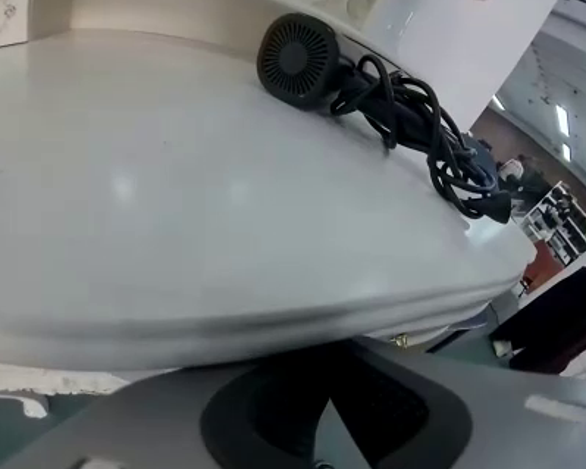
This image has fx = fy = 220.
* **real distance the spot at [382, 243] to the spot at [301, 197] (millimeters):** 45
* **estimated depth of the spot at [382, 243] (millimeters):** 101
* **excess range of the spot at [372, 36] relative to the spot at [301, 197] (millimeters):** 132
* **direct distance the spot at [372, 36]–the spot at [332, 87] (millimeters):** 199
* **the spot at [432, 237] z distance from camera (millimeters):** 115
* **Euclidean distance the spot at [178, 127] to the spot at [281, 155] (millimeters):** 60
